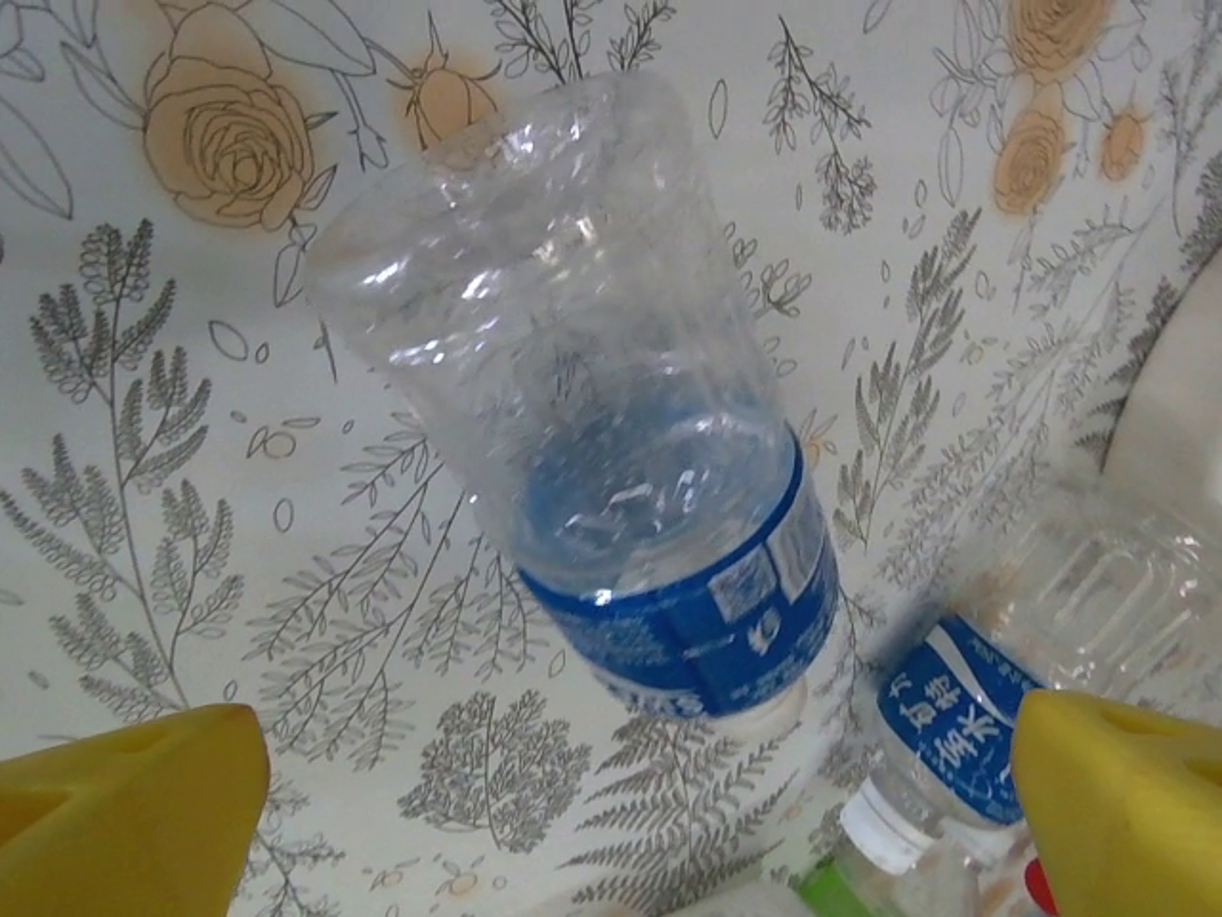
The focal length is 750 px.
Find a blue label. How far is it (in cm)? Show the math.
Position in the image: (951, 698)
Endpoints: (933, 770), (1024, 673)
Size in pixels = √((1024 − 933)² + (770 − 673)²) = 133 px
Real size ≈ 4.5 cm
Depth = focal length × real size / size in pixels = 750 × 4.5 / 133 = 25.4 cm
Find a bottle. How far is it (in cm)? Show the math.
Position in the image: (537, 277)
Endpoints: (471, 128), (673, 715)
Size in pixels = √((673 − 471)² + (715 − 128)²) = 621 px
Real size ≈ 12.0 cm
Depth = focal length × real size / size in pixels = 750 × 12.0 / 621 = 14.5 cm
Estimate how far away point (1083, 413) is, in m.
0.276
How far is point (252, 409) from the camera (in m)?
0.147
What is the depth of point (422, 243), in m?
0.147
